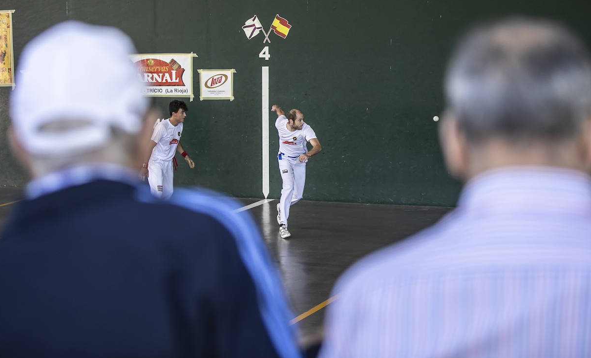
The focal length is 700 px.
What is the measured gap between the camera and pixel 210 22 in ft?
40.1

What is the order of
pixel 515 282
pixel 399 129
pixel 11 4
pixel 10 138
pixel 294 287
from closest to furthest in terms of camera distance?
pixel 515 282
pixel 10 138
pixel 294 287
pixel 399 129
pixel 11 4

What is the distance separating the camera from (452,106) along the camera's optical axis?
1083 mm

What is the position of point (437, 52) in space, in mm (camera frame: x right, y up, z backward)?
(2254, 2002, -11048)

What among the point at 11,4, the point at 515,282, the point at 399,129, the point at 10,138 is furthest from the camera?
the point at 11,4

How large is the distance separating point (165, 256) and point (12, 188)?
1366 centimetres

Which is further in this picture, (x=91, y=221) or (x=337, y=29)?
(x=337, y=29)

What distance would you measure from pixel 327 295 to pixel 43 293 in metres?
5.69

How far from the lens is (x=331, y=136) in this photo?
38.7 ft

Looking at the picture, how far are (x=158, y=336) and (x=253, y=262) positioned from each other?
8.1 inches

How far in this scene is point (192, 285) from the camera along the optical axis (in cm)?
105

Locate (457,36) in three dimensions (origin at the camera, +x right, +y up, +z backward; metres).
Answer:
(2.54, 2.24, -10.90)

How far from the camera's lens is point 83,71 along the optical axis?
3.92ft

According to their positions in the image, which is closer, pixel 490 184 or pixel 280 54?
pixel 490 184

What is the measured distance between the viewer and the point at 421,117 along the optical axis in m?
11.3

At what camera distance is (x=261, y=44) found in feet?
39.2

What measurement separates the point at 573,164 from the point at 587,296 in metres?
0.19

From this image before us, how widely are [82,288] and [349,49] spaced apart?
10717mm

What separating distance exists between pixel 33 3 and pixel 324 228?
25.3 feet

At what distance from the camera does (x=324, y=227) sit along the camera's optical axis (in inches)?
386

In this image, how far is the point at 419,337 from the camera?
38.5 inches

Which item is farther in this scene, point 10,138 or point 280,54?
point 280,54

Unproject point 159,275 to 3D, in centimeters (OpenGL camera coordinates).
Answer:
(-20, -14, -104)
